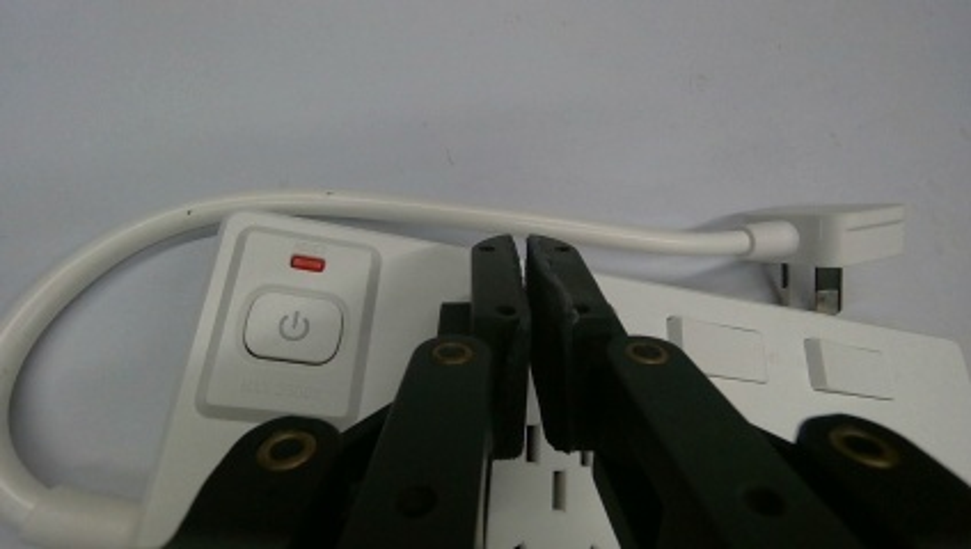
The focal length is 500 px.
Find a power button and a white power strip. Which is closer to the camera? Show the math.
Power button: pixel (294, 323), depth: about 9.8 cm
White power strip: pixel (800, 364), depth: about 13.1 cm
Depths: 9.8 < 13.1
Answer: power button
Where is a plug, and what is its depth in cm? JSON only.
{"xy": [850, 234], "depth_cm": 14.1}
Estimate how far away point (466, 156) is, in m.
0.154
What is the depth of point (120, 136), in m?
0.127
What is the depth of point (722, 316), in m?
0.129
